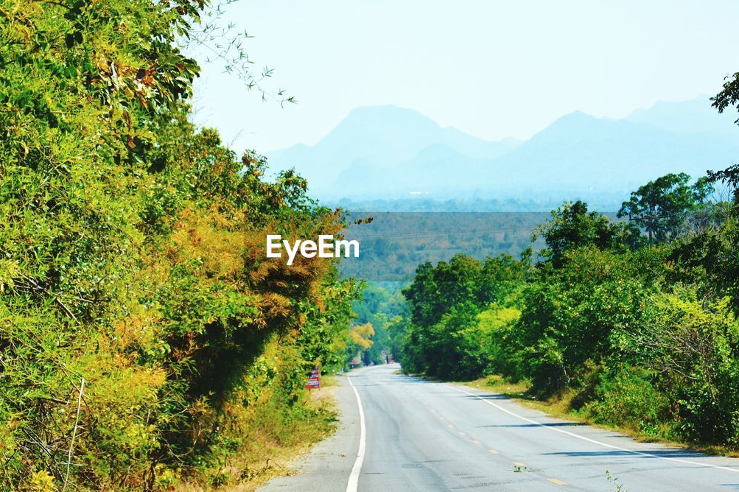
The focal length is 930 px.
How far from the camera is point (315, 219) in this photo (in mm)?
19194

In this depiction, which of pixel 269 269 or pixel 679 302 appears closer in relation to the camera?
pixel 269 269

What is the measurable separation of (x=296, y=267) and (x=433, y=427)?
19.1 meters

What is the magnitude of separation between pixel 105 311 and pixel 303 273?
25.6 ft

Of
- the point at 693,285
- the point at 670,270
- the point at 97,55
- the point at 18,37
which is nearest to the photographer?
the point at 18,37

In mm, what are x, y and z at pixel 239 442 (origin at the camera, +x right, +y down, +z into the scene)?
(-2474, 3727, 17653)

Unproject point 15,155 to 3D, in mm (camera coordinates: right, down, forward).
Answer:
(-2772, -706, 7307)

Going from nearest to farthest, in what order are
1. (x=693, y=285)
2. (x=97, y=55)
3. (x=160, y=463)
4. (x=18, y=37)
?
(x=18, y=37)
(x=97, y=55)
(x=160, y=463)
(x=693, y=285)

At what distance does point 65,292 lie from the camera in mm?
8305

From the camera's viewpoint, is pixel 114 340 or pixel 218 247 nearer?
pixel 114 340

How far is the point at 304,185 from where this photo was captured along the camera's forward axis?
2417 cm

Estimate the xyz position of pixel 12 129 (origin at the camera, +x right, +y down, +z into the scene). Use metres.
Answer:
(-2.76, -0.90, 7.20)

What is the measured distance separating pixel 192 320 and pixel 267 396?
7.14 meters

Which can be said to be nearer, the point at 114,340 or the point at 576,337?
the point at 114,340

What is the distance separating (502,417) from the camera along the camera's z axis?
39313mm

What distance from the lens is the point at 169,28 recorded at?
12.6m

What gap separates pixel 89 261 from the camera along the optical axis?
8.62 m

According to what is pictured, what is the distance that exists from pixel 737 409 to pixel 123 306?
17.7 metres

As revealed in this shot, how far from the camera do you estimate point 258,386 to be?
17725 mm

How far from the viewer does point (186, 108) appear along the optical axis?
721 inches

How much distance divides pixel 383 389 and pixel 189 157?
5651 cm

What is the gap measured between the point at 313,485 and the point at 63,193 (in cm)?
970

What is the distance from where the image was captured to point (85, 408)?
8.84 m
